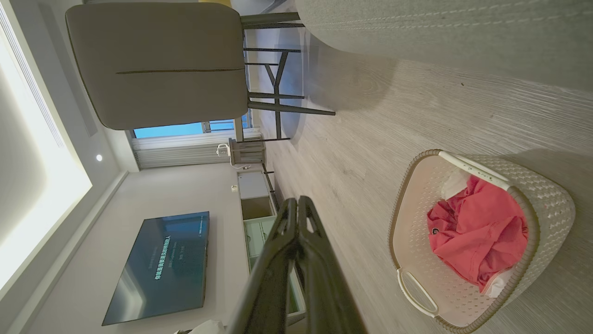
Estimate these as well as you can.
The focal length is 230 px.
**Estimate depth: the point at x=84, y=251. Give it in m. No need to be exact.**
2.25 meters.

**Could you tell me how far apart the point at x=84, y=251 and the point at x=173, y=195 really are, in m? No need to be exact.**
1.05 meters.

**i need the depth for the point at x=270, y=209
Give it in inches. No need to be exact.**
100 inches.

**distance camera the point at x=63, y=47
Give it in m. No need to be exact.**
2.54 meters.

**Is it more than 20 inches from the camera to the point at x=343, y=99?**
Yep.

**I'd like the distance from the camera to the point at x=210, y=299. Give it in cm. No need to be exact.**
186 centimeters.

